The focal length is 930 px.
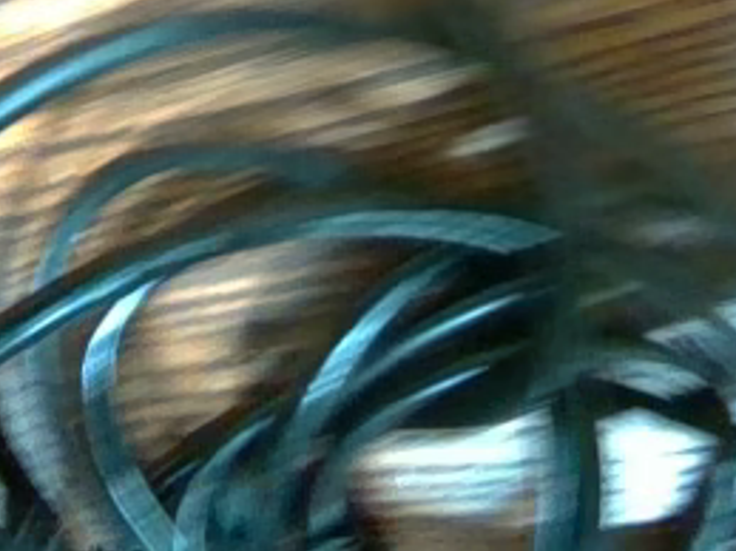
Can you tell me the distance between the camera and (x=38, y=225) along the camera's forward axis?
128 millimetres

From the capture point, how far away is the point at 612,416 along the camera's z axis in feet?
0.383

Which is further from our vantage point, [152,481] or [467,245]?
[152,481]

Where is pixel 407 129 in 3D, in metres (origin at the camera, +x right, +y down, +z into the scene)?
(0.004, -0.017, 0.107)

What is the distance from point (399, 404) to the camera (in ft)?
0.393

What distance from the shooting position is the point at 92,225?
12.6cm

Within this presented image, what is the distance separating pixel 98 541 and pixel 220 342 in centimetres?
4.6

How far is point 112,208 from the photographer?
123 mm

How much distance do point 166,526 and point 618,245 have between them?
80 mm

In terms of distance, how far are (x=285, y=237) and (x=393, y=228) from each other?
0.014 metres

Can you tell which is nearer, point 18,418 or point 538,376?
point 538,376

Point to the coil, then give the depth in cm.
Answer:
(365,387), 12.0 cm

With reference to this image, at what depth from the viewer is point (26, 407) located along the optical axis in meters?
0.143

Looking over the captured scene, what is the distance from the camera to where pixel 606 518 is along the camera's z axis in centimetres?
12.2

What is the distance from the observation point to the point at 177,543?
5.45 inches

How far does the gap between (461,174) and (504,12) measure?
1.9cm

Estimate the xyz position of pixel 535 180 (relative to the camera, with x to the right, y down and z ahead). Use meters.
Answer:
(0.019, -0.011, 0.105)
